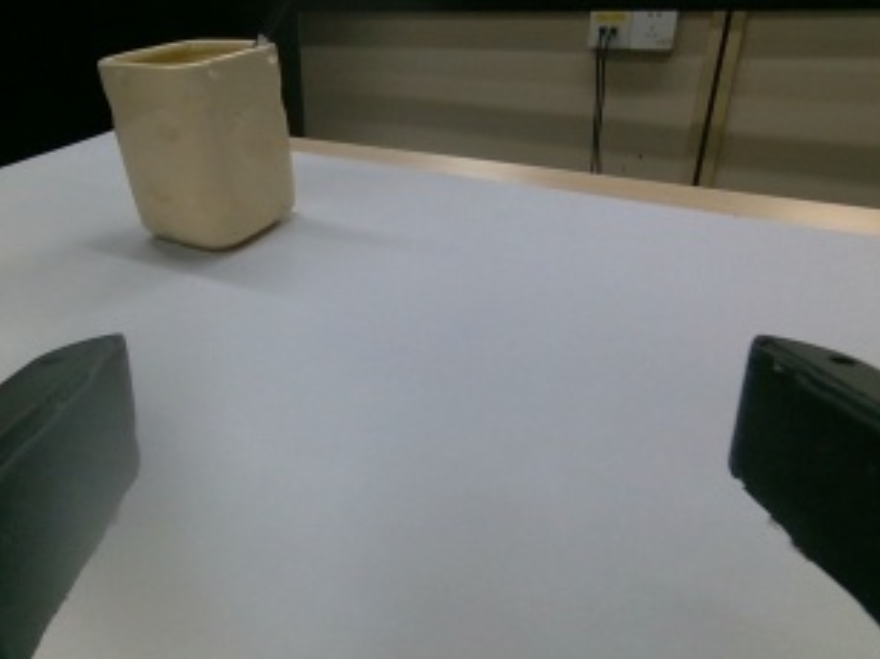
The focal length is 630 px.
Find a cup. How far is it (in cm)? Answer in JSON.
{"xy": [190, 90], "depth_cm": 32.3}
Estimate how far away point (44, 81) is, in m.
0.813
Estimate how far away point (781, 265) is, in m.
0.317
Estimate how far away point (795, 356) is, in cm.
8.1
